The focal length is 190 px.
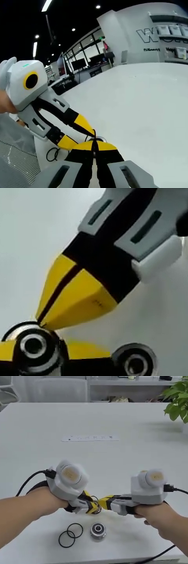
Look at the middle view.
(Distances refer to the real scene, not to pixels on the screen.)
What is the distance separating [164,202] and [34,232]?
18.0 cm

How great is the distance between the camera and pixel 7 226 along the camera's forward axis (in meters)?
0.237

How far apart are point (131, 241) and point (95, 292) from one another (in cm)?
3.6

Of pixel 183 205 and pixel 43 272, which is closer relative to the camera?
pixel 183 205

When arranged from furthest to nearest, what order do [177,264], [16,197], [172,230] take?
[16,197] → [177,264] → [172,230]

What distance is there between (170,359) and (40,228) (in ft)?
0.727

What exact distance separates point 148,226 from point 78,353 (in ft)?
0.267

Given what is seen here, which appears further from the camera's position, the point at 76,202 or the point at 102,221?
the point at 76,202

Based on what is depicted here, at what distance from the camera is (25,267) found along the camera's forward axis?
19.9 centimetres

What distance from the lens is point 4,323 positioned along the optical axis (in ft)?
0.515

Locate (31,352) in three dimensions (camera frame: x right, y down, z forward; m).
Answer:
(-0.042, 0.053, 0.127)

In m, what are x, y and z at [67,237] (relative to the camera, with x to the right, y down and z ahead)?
(-0.034, -0.056, 0.236)

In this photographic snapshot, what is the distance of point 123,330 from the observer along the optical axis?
0.567 feet

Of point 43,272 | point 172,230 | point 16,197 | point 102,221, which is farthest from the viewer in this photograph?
point 16,197

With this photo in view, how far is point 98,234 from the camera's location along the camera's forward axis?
126mm

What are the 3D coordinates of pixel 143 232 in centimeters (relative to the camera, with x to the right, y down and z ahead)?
(3.0, -2.8, 10.8)

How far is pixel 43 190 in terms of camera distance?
311mm

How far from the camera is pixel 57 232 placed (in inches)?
9.49

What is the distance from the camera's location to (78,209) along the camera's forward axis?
281 millimetres

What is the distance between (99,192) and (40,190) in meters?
0.110

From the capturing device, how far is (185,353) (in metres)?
0.165

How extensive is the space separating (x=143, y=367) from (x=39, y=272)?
0.139 metres
